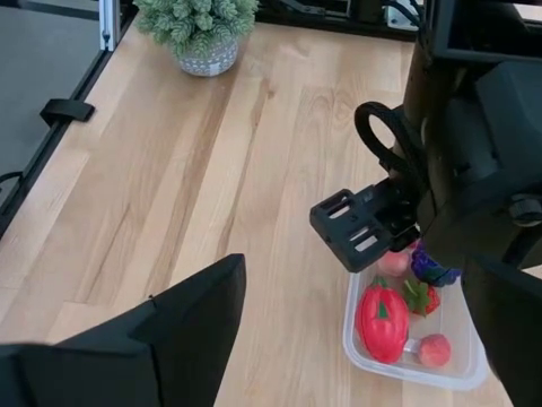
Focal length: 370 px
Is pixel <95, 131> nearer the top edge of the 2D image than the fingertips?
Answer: Yes.
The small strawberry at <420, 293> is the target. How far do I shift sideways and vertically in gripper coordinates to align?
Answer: Shift 8.5 centimeters right and 14.0 centimeters down.
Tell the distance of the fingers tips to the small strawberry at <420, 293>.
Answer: It measures 25.5 centimeters.
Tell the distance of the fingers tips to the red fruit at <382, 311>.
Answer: It measures 22.2 centimeters.
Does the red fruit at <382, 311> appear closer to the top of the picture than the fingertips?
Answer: No.
